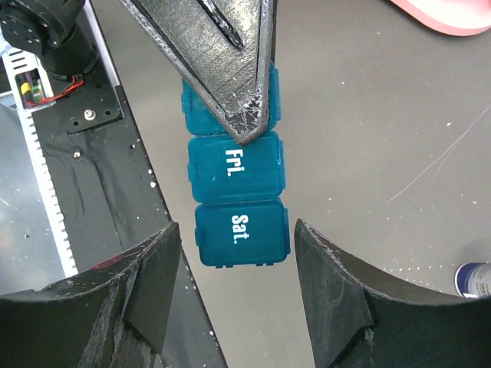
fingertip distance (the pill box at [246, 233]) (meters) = 0.019
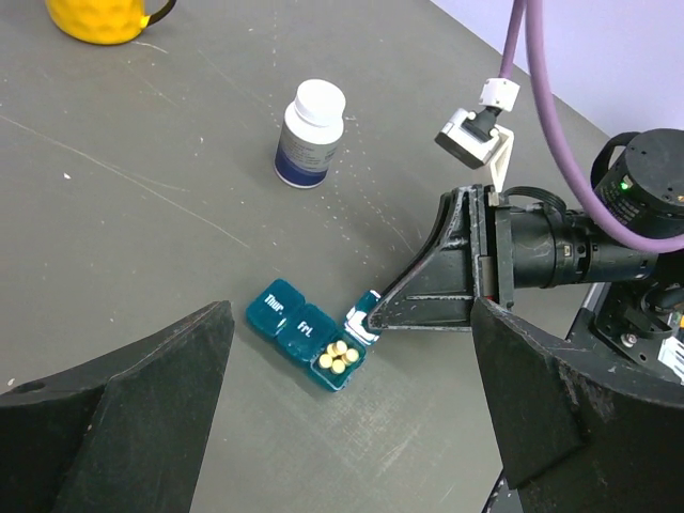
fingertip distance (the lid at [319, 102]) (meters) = 0.227
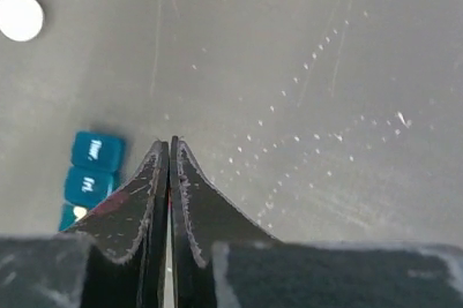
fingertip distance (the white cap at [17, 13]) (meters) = 0.318
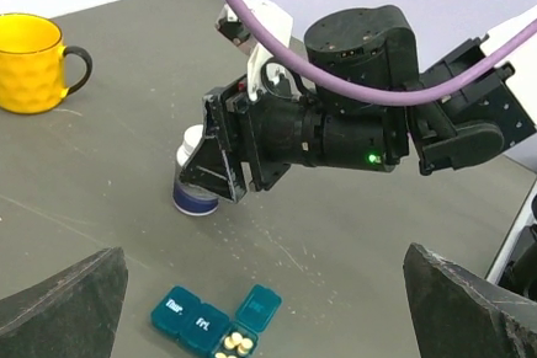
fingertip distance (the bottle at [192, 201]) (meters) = 0.355
